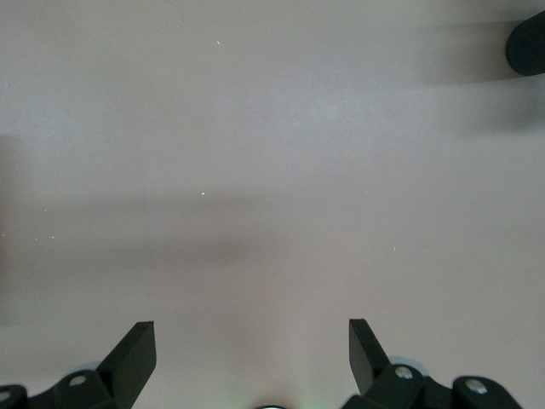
Query: distance camera pixel [322, 379]
Answer in mm.
Result: As far as I can tell, pixel [322, 379] is 700 mm from the camera.
Query: Work out how far pixel [55, 261] is from the camera's viewpoint. Answer in mm.
Result: The distance from the camera to pixel [55, 261] is 658 mm.
Query: Find the distance between pixel [414, 379] and the camera. Answer in mm.
Result: Along the camera's viewing axis, pixel [414, 379] is 100 mm out.
Query: Looking at this photo, what's the depth of pixel [141, 243]? Answer in mm.
Result: The range from the camera to pixel [141, 243] is 649 mm.
Query: depth of pixel [278, 253]
Answer in mm.
Result: The photo places pixel [278, 253] at a depth of 650 mm.
Query: what depth is pixel [427, 221] at
Answer in mm.
Result: The photo places pixel [427, 221] at a depth of 635 mm.
Query: What's the distance to pixel [209, 371] from the camera position? Answer in mm.
Result: From the viewpoint of this photo, pixel [209, 371] is 700 mm away.
